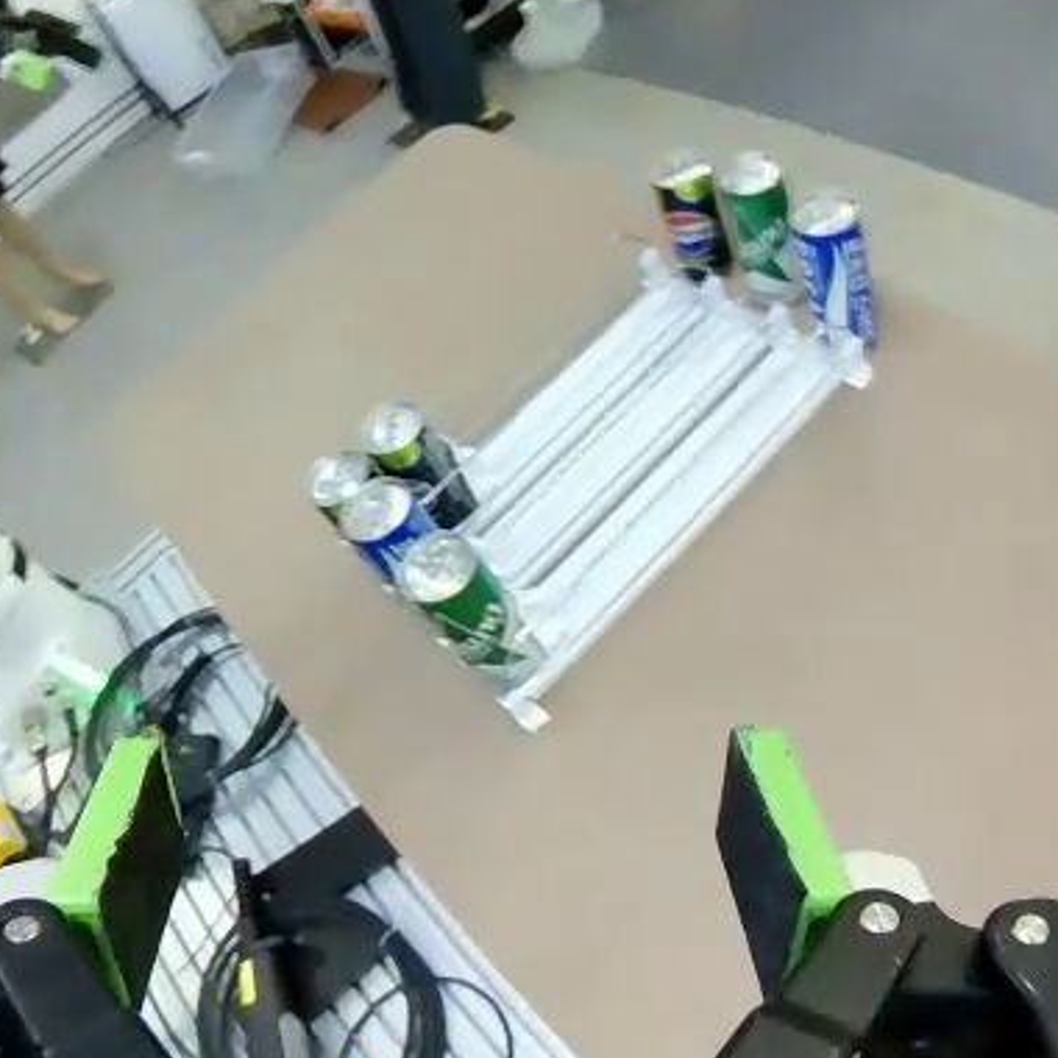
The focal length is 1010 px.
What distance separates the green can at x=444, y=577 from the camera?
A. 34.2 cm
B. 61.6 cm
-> B
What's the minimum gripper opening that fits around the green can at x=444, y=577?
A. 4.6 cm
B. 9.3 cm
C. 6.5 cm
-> A
